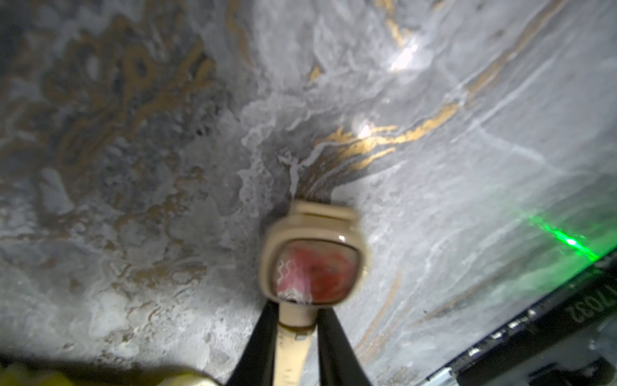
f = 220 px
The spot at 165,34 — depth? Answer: 45mm, roughly.
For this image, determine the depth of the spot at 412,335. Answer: Close to 114mm.
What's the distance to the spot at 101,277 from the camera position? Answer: Somewhere near 79mm.
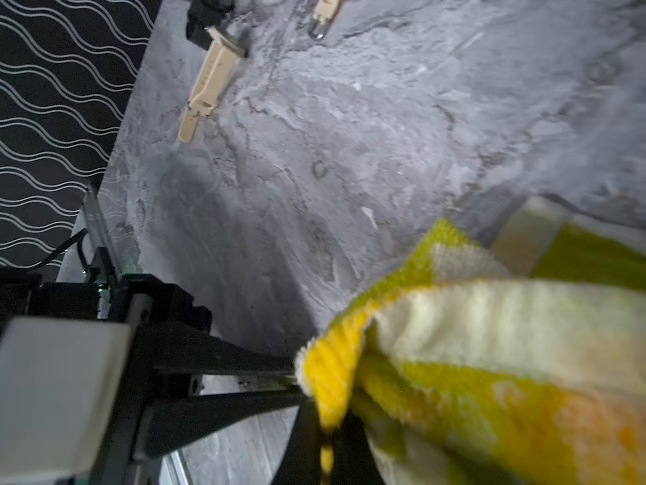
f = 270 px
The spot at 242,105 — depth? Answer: 248mm, roughly.
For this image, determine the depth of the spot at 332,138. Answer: Close to 178mm.
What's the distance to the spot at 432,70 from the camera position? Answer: Somewhere near 142mm.
